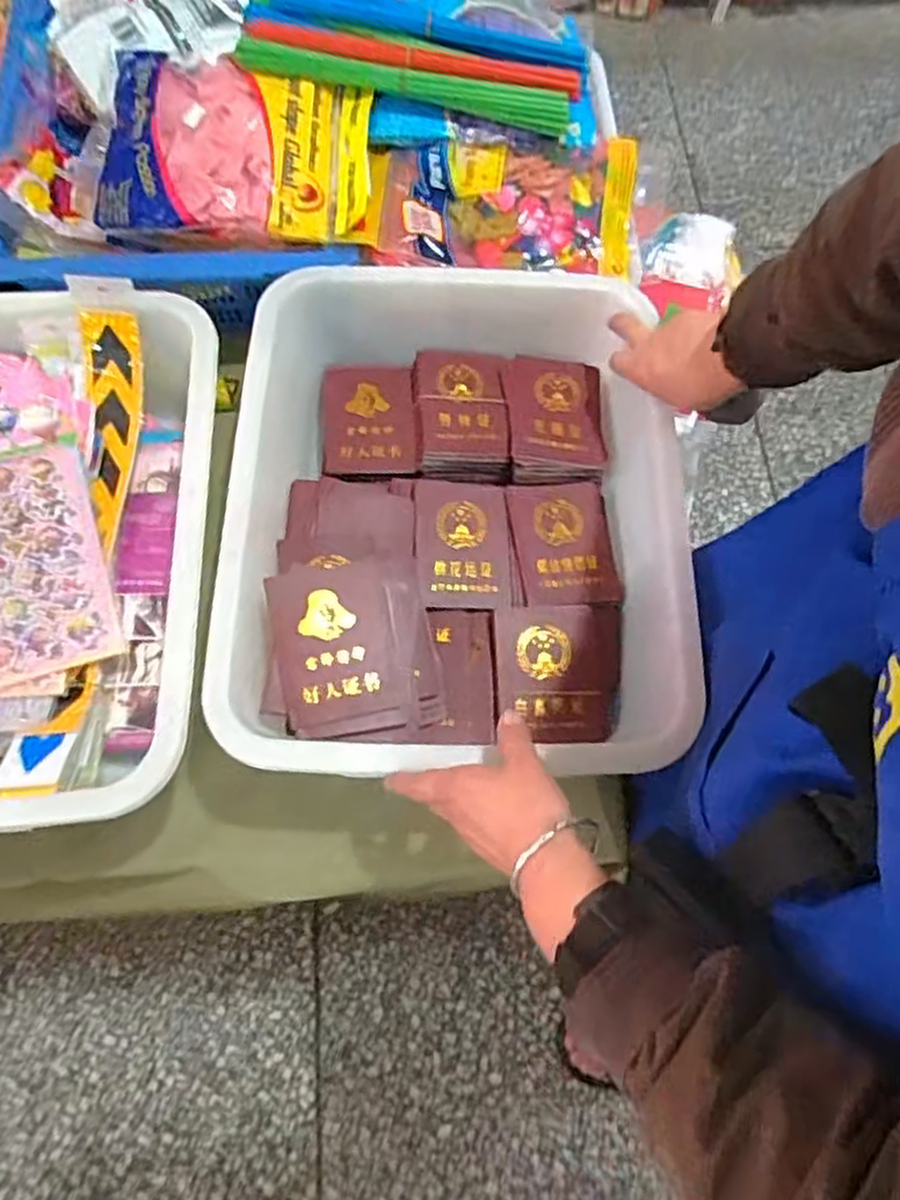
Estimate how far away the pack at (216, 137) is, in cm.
74.3
